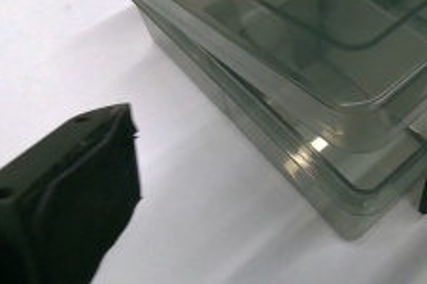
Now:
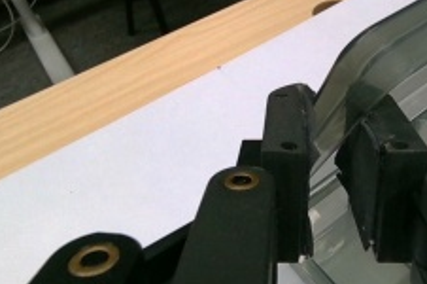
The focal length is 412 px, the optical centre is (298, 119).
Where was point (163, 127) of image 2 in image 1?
out of view
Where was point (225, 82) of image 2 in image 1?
out of view
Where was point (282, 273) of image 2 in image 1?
[146, 48]
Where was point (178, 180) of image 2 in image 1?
out of view
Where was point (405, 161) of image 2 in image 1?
on the gripper
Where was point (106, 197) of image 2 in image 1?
out of view
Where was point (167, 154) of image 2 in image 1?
out of view
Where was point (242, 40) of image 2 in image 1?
out of view
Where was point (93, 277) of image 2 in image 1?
on the gripper
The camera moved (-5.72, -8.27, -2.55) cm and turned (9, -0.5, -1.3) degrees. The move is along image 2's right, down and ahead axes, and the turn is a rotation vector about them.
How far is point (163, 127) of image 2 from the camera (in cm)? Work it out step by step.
Match in image 1: out of view, so can't triangulate
Depth by eye: about 28.2 cm
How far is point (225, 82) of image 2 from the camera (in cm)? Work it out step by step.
Match in image 1: out of view, so can't triangulate
Depth by eye: about 31.1 cm
